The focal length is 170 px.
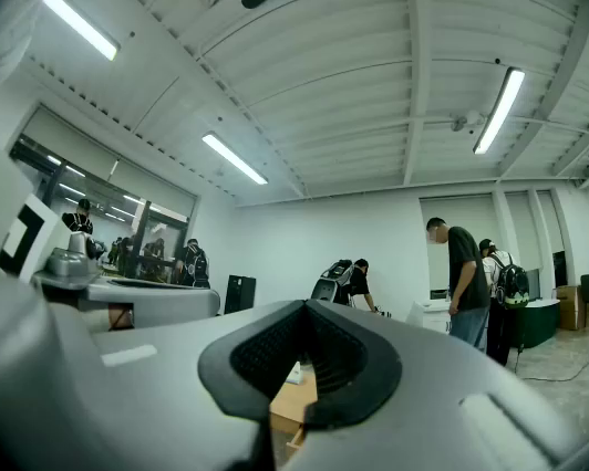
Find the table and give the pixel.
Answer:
(288, 406)

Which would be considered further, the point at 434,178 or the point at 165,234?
the point at 165,234

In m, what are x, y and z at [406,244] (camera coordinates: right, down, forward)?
(1.747, 0.177, 2.306)

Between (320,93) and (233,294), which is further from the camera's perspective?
(233,294)

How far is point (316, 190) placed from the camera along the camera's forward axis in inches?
121.43

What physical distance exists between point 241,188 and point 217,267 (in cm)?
185.0

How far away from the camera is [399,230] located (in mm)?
2403

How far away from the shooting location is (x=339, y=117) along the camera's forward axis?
1548 mm

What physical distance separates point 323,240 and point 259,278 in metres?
1.514

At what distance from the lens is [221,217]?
148.33 inches

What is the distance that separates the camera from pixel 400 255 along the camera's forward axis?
2.320m

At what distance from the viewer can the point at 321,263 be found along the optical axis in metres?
2.878

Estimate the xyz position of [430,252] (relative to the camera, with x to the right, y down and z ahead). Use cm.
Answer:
(211.4, 31.5, 217.5)

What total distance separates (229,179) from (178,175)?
1.018 m

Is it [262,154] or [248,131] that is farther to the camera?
[262,154]

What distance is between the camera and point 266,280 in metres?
3.289

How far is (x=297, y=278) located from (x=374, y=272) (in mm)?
1340

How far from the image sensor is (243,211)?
4.053 meters
